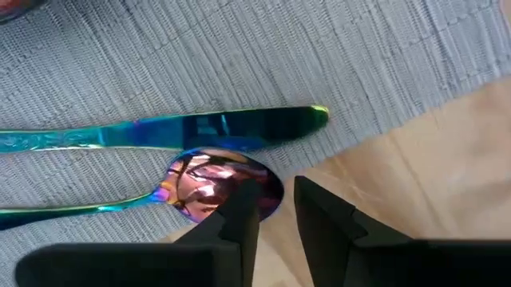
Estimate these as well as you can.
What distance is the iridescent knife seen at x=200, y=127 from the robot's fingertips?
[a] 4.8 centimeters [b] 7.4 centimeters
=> [a]
